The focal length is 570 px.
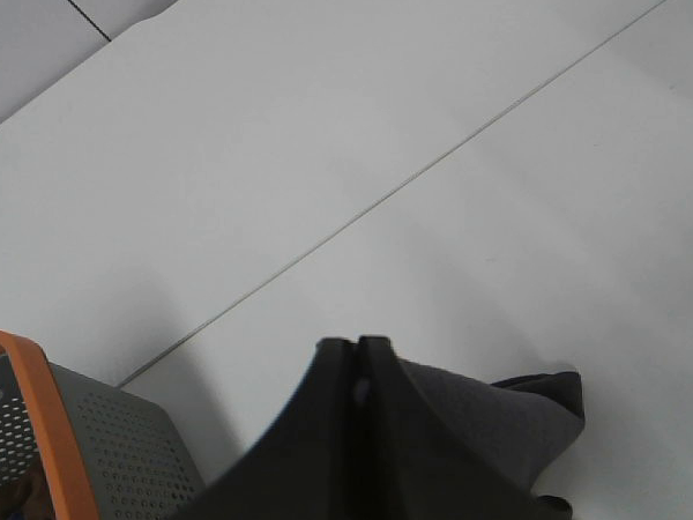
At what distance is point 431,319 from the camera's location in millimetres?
517

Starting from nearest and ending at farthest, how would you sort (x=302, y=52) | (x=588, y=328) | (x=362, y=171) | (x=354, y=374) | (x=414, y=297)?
(x=354, y=374) → (x=588, y=328) → (x=414, y=297) → (x=362, y=171) → (x=302, y=52)

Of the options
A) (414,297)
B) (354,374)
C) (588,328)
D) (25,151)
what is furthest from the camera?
(25,151)

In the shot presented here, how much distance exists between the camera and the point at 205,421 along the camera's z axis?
568mm

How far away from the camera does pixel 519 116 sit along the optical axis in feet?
1.873

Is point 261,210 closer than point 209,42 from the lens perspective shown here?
Yes

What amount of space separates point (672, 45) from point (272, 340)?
481mm

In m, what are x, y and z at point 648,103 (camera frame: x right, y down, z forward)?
(0.278, -0.144, 0.520)

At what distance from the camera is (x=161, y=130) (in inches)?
31.53

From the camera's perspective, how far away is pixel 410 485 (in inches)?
2.72

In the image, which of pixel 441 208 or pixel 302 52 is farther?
pixel 302 52

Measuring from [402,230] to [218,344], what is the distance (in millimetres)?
224

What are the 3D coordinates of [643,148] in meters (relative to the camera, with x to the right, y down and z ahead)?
(0.264, -0.099, 0.504)

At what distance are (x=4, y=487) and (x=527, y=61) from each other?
2.131 feet

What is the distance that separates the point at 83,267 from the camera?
0.738 m

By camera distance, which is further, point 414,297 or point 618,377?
point 414,297

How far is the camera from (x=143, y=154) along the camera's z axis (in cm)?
79.1

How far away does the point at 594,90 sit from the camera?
54.9 cm

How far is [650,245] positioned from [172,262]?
0.501 m

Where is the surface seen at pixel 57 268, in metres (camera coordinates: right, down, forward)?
(-0.379, 0.011, 0.759)

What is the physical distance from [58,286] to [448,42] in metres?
0.572

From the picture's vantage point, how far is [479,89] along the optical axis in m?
0.605

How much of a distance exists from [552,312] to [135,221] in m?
0.521
